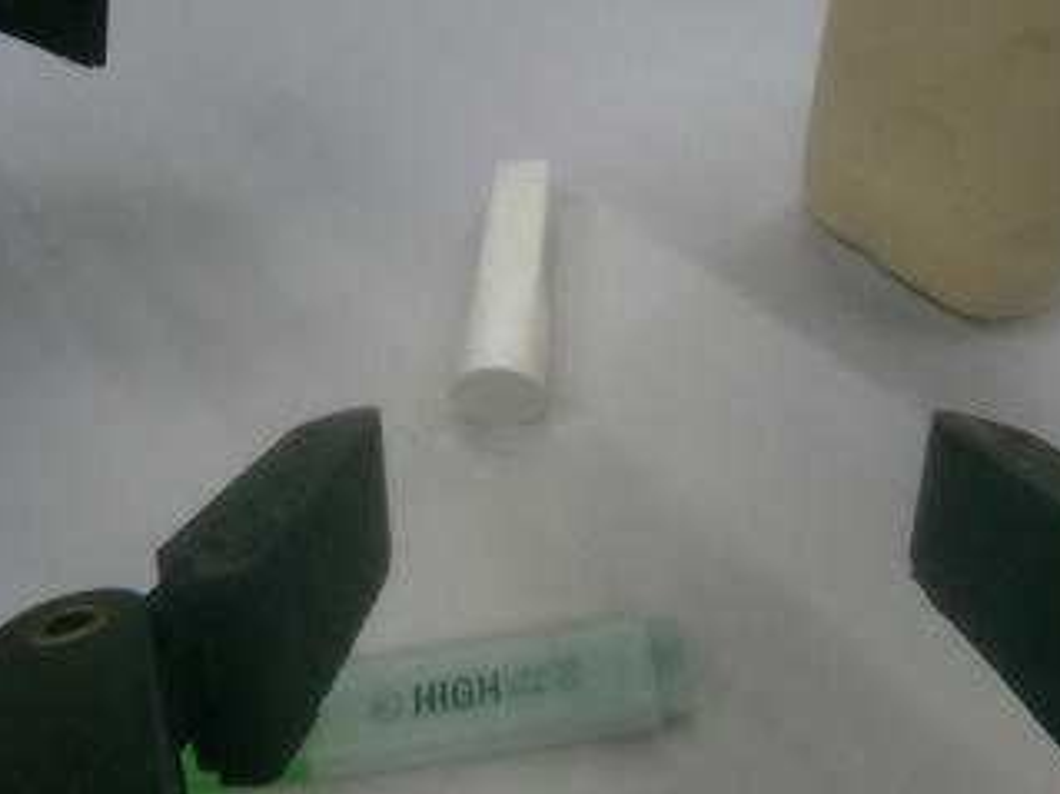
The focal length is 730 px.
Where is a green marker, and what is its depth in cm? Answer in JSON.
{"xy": [573, 682], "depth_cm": 15.1}
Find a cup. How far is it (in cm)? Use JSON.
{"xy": [1011, 114], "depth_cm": 15.5}
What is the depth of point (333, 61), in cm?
31.4
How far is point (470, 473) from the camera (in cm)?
19.8
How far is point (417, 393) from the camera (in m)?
0.21
